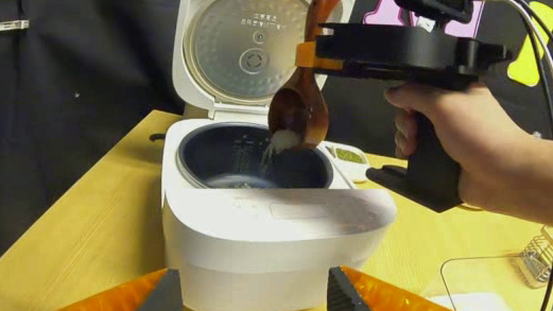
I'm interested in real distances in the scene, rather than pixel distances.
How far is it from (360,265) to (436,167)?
6.56 inches

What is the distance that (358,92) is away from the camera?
0.853 metres

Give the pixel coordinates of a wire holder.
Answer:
[537, 253]

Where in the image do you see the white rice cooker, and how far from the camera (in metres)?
[265,240], 0.262 metres

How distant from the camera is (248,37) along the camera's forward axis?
17.07 inches

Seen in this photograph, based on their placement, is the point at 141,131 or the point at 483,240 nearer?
the point at 483,240

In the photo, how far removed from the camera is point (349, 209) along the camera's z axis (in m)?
0.304

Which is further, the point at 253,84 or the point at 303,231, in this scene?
the point at 253,84

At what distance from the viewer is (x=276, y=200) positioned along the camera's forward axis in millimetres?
295

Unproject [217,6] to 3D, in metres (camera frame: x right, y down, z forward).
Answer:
(-0.074, -0.214, 0.389)

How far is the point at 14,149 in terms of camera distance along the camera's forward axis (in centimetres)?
74.6

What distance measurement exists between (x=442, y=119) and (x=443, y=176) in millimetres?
46

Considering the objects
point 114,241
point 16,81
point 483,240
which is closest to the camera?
point 114,241

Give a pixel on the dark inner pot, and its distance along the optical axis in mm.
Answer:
[235, 156], 524 mm

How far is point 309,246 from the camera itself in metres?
0.279

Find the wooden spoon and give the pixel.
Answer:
(299, 110)

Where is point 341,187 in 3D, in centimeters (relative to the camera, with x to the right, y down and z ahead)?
(8.0, 4.6, 41.3)

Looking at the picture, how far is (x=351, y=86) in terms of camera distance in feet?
2.768

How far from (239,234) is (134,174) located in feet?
1.244

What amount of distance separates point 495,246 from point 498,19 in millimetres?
658

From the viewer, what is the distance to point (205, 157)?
18.98 inches
